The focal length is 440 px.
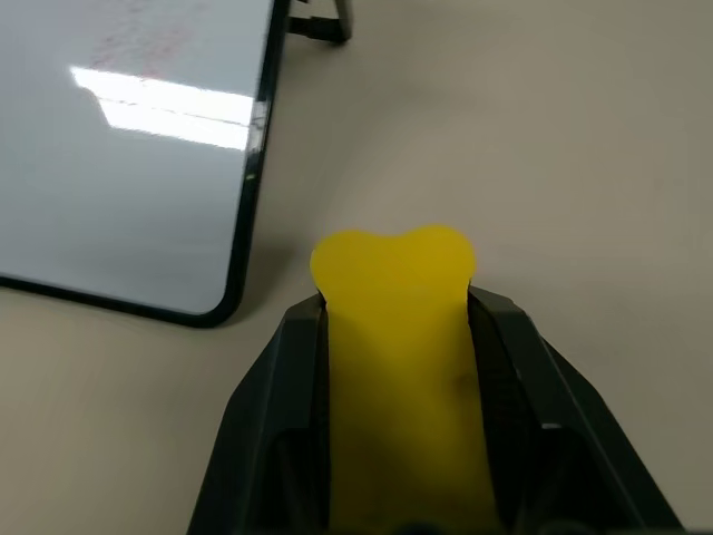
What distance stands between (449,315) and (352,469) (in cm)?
3.5

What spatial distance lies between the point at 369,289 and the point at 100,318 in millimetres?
69

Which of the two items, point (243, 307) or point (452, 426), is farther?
point (243, 307)

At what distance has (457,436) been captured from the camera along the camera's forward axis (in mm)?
81

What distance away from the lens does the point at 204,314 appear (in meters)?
0.104

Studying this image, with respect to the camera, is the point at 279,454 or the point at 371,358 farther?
the point at 371,358

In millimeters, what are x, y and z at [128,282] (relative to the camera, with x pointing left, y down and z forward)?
(53, 4, 103)

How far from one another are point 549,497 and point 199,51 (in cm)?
11.1

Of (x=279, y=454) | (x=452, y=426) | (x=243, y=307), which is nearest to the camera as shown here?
(x=279, y=454)

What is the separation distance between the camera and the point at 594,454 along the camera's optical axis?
0.058 metres

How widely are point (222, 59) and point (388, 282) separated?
64 millimetres

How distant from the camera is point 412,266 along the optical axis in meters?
0.094

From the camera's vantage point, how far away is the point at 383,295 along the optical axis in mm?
91

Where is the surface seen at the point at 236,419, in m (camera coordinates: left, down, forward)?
(0.017, 0.022, 0.064)

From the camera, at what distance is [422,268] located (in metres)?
0.094

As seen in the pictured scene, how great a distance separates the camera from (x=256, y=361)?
0.074m

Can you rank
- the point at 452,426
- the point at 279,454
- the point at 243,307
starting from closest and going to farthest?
the point at 279,454 → the point at 452,426 → the point at 243,307

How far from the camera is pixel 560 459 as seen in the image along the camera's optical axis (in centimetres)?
6.1

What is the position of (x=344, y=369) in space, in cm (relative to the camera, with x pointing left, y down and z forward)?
(0.1, 2.0, 8.5)

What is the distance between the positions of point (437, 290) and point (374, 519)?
0.146 feet

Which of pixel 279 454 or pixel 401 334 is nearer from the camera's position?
pixel 279 454

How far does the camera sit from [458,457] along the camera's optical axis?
0.079 meters

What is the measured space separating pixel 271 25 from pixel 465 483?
0.339ft
